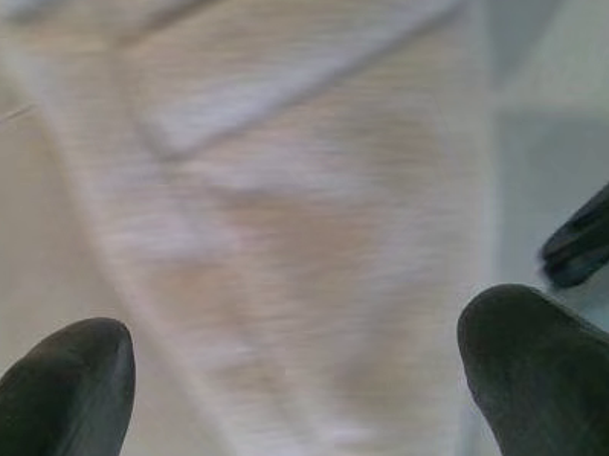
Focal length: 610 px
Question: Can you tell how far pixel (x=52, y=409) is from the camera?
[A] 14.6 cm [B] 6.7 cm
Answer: [B]

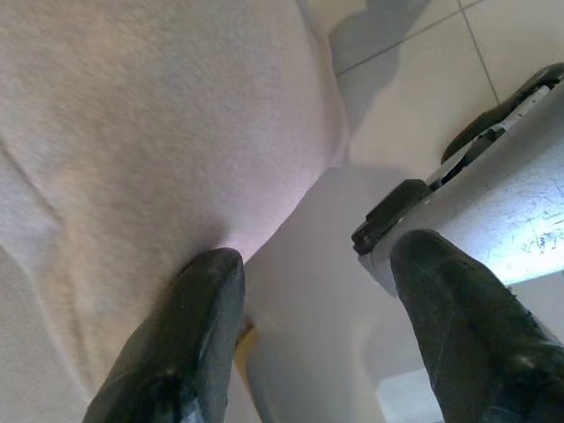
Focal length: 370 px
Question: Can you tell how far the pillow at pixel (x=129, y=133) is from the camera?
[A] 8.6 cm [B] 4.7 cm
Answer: [A]

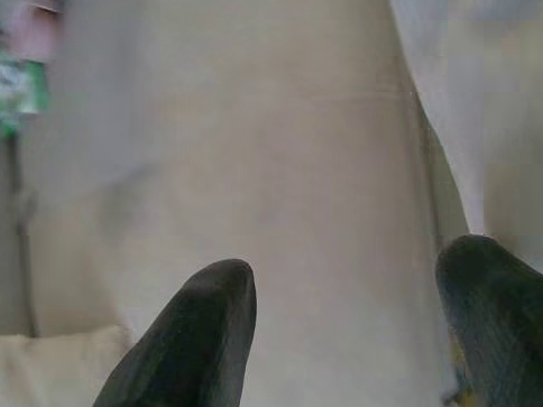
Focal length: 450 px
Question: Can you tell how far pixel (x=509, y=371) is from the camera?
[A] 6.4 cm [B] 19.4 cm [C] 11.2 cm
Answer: [A]

